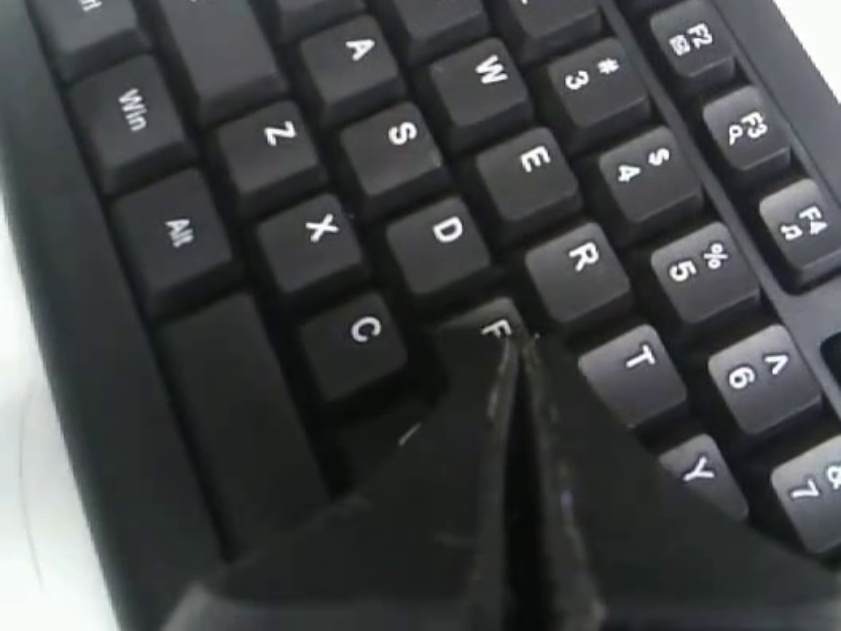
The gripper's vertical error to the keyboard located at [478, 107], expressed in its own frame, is 43mm up.
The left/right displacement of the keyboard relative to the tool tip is 6mm to the left.
